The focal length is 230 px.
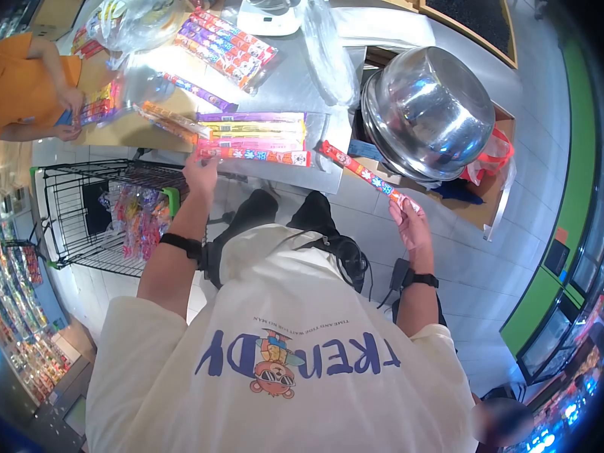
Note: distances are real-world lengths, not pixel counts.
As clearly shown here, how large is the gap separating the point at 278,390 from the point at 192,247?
0.273m

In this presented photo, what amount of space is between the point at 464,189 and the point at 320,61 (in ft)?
2.286

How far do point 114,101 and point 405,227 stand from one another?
0.977 m

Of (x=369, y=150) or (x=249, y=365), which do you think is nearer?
(x=249, y=365)

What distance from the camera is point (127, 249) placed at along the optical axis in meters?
0.813

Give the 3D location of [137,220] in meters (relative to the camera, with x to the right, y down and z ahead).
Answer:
(-0.655, -0.024, 0.763)

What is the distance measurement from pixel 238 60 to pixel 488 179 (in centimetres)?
83.6

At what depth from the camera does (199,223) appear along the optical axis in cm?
40.8

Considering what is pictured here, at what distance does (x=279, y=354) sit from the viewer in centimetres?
24.2

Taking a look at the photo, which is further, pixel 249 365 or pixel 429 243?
pixel 429 243

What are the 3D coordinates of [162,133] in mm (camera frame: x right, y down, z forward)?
(-400, -274, 547)

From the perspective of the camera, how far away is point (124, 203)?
77.7 centimetres

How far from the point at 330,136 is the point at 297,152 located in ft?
0.296

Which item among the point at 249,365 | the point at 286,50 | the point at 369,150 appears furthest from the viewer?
the point at 369,150

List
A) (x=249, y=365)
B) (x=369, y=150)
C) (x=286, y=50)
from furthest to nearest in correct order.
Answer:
(x=369, y=150) > (x=286, y=50) > (x=249, y=365)

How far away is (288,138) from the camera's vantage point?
1.703ft

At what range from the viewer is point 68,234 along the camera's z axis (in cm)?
69.6

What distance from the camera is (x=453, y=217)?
1398 mm

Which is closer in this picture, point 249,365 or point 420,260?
point 249,365

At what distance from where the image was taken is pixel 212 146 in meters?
0.530

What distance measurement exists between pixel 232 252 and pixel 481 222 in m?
0.771

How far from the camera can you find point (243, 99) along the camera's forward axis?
20.10 inches

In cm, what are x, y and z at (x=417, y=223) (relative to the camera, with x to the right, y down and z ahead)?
(27.8, -0.7, 50.6)
